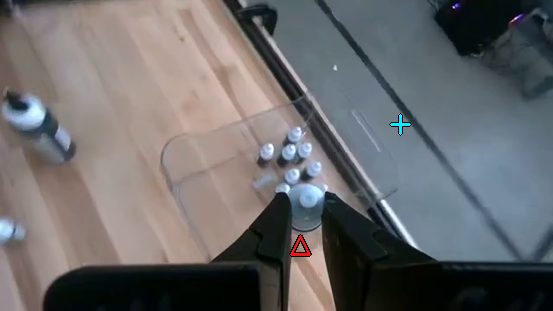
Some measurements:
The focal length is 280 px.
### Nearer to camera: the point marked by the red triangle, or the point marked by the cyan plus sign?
point marked by the red triangle

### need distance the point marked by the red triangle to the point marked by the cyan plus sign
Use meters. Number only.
1.533

